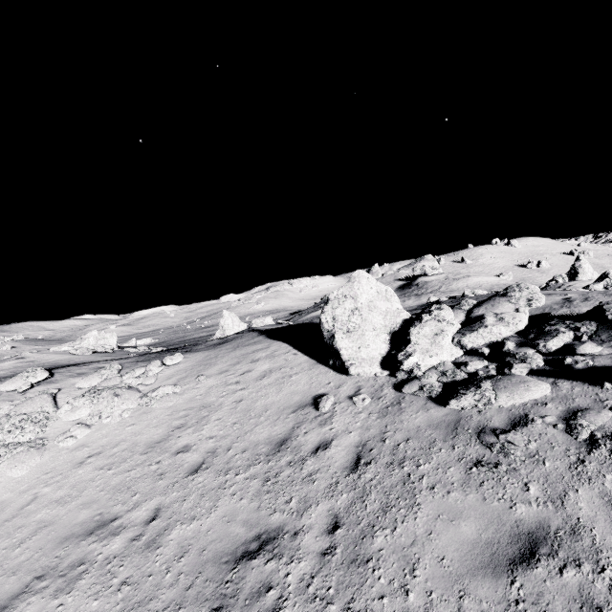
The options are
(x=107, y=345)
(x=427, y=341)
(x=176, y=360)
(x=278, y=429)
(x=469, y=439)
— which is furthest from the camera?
(x=107, y=345)

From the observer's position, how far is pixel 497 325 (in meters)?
8.96

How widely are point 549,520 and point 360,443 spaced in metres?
3.53

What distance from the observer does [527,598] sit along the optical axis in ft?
12.0

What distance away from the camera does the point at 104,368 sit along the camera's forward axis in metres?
14.7

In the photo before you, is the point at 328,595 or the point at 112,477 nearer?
the point at 328,595

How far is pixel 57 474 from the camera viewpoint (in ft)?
29.1

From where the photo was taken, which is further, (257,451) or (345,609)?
(257,451)

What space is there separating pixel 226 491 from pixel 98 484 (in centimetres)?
392

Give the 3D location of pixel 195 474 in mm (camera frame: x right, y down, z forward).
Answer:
(-2759, 4216, 7645)

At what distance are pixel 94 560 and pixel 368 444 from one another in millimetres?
5978

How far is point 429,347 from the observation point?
912cm

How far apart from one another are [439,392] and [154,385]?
11643mm

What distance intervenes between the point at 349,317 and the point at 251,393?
439cm

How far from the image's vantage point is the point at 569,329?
25.5ft

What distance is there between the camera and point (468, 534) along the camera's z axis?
4.51 metres

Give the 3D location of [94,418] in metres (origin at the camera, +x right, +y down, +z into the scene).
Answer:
(-7.62, 4.04, 11.02)

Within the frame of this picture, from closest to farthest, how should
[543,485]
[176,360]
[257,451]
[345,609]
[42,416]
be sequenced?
[345,609], [543,485], [257,451], [42,416], [176,360]

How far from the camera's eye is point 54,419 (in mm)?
11516

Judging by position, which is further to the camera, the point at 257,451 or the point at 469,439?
the point at 257,451

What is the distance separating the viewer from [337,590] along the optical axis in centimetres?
443

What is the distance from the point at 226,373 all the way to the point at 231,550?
25.4ft

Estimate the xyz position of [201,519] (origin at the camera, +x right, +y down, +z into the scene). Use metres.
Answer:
(-2.16, 4.41, 6.32)
